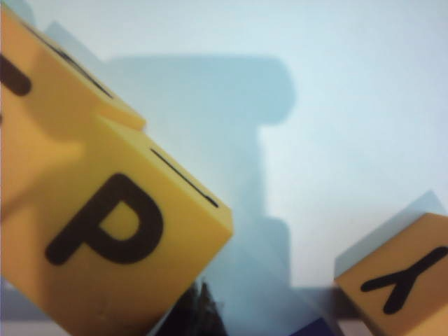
The left/right gap between the gripper fingers and the yellow block @ (397, 287) measures 6.5 centimetres to the right.
Horizontally, the blue block @ (318, 325) is offset from the gripper to the right.
The forward distance from the fingertips along the approach axis to the blue block @ (318, 325) is 1.7 centimetres.
In the pointing direction, the distance still to close between the jaws and the yellow block @ (397, 287) is 0.9 centimetres.
